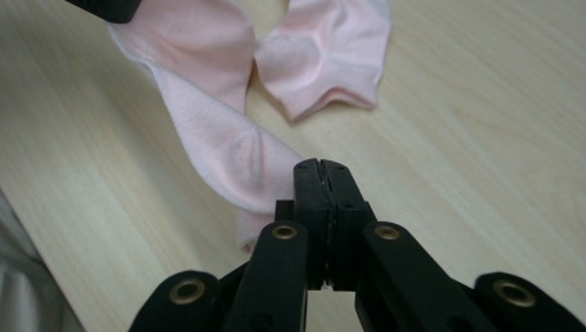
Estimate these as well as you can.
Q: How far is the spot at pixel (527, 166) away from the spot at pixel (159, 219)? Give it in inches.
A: 9.0 in
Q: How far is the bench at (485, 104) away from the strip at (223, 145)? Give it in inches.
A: 7.6 in
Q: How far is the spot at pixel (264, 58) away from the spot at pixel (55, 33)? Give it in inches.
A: 5.5 in
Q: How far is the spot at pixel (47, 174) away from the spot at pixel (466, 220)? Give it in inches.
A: 9.5 in
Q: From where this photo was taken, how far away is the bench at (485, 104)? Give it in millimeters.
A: 205 mm
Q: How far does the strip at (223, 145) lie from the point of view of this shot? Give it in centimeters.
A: 9.5 cm
